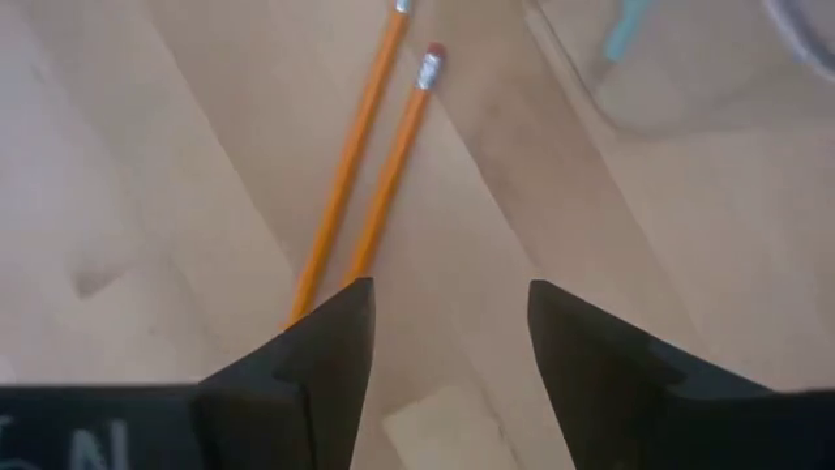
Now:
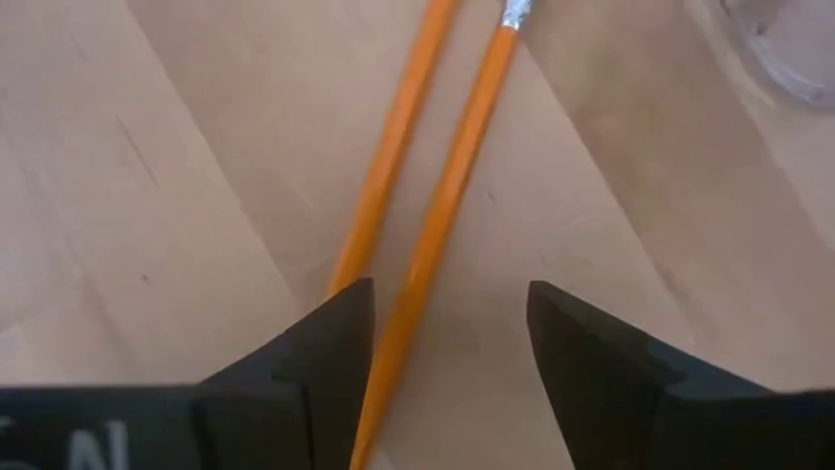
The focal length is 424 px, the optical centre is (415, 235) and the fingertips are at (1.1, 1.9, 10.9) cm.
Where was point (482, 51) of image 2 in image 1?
[403, 106]
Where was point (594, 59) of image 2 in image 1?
[483, 104]
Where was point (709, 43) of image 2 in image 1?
[562, 87]
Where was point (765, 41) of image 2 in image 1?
[602, 88]
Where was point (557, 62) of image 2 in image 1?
[457, 103]
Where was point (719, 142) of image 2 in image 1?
[569, 160]
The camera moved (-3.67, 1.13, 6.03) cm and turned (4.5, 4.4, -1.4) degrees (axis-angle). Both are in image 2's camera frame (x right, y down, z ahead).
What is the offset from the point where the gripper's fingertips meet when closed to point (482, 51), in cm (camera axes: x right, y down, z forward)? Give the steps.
Same point in image 1: (403, 106)
Lens distortion: small
Without the rotation = (403, 106) rotated by (-4.5, -4.4, 1.4) degrees = (374, 140)
Parallax in x = 374 - 482 = -108 px
Pixels from centre = 374 - 415 = -41 px
Depth = (focal length * move right - pixels from centre * move ahead) / parallax = (424 * (-3.67) - (-41) * 6.03) / (-108) = (-1556.08 - (-247.23)) / (-108) = -1308.85 / (-108) = 12.1 cm
Right of the camera = (x - centre x) * depth / focal length = (482 - 415) * 12.1 / 424 = 1.9 cm
Down from the camera = (y - centre y) * depth / focal length = (51 - 235) * 12.1 / 424 = -5.3 cm
From the fingertips = (right, down, depth) - fingertips = (1.9, -5.3, 12.1) - (1.1, 1.9, 10.9) = (0.8, -7.2, 1.2) cm
Between the fingers? no
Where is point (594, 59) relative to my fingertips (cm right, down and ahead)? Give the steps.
Same point in image 1: (483, 104)
Lens distortion: small
Without the rotation = (483, 104) rotated by (-4.5, -4.4, 1.4) degrees = (452, 142)
Parallax in x = 452 - 594 = -142 px
Pixels from centre = 452 - 415 = 37 px
Depth = (focal length * move right - pixels from centre * move ahead) / parallax = (424 * (-3.67) - 37 * 6.03) / (-142) = (-1556.08 - 223.11) / (-142) = -1779.19 / (-142) = 12.5 cm
Right of the camera = (x - centre x) * depth / focal length = (594 - 415) * 12.5 / 424 = 5.3 cm
Down from the camera = (y - centre y) * depth / focal length = (59 - 235) * 12.5 / 424 = -5.2 cm
From the fingertips = (right, down, depth) - fingertips = (5.3, -5.2, 12.5) - (1.1, 1.9, 10.9) = (4.2, -7.1, 1.6) cm
Between the fingers? no
